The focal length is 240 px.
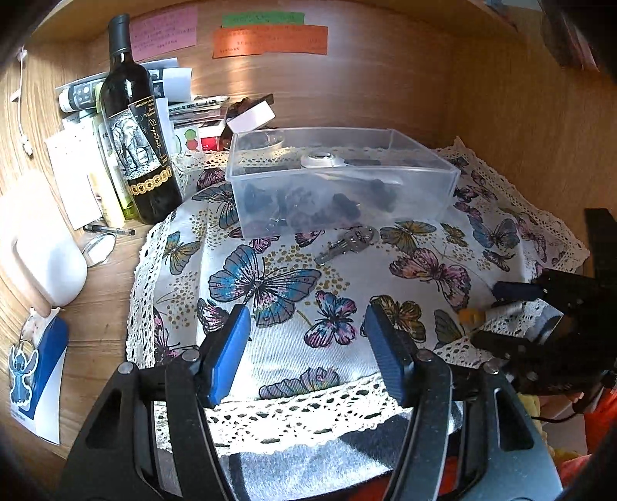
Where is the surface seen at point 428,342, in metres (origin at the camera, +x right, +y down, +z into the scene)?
(0.091, 0.071, 0.155)

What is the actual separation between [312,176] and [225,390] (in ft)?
0.576

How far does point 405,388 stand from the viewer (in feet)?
0.198

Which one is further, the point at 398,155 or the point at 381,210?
the point at 398,155

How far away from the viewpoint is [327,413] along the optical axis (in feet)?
0.391

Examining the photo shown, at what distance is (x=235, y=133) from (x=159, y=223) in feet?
0.517

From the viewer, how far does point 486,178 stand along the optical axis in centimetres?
38.3

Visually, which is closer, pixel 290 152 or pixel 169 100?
pixel 169 100

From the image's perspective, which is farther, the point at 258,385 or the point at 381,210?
the point at 381,210

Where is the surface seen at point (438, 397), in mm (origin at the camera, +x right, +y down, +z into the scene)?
(37, 43, 51)

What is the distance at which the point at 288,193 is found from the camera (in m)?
0.207

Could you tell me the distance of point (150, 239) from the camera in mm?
239

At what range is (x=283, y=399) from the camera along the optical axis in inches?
4.95

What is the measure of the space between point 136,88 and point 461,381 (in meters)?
0.340

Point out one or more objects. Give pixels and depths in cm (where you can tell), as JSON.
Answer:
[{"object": "white plastic jug", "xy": [42, 246]}, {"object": "dark wine bottle", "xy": [134, 123], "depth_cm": 17.9}, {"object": "black pen", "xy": [109, 230], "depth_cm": 25.5}, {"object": "clear rectangular plastic box", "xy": [339, 181]}]

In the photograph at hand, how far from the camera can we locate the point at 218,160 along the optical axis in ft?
1.046

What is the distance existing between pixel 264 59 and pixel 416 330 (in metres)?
0.455

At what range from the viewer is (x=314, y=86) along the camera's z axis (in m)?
0.372
